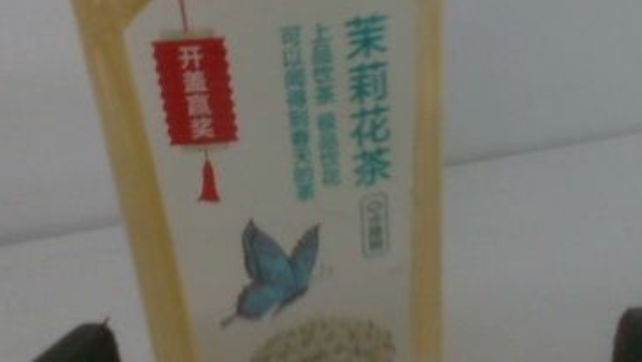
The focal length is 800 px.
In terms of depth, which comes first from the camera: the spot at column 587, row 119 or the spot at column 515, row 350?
the spot at column 515, row 350
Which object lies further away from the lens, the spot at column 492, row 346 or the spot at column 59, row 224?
the spot at column 59, row 224
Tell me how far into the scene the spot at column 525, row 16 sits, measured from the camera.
0.280 m
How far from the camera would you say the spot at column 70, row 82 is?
0.259 m
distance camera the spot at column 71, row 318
0.252 m
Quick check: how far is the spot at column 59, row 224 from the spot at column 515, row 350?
0.161 m
